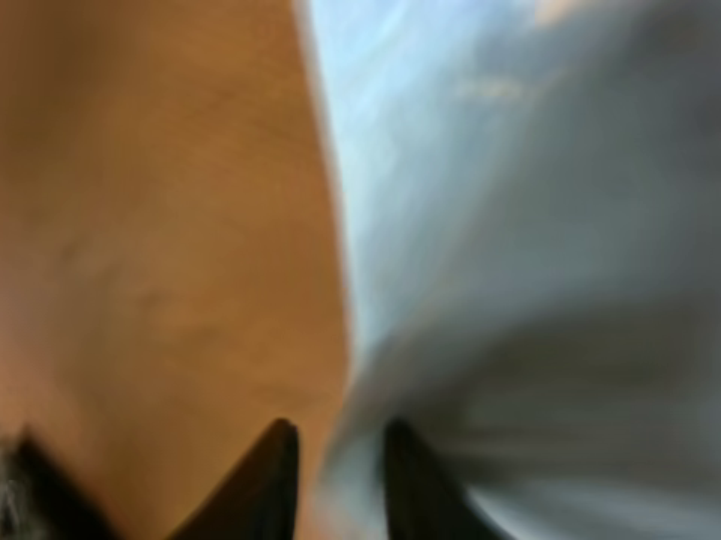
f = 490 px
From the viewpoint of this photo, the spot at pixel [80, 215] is two hundred eight millimetres away.
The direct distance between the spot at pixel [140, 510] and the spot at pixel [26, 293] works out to one hundred forty-two millimetres.
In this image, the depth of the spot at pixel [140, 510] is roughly two hundred seventy-three millimetres.
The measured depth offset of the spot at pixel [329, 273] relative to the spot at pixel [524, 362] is twenty-five millimetres.
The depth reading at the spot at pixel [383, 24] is one hundred seven millimetres.
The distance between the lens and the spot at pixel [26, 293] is two hundred seventy millimetres.
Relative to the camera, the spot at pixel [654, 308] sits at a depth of ninety-six millimetres.
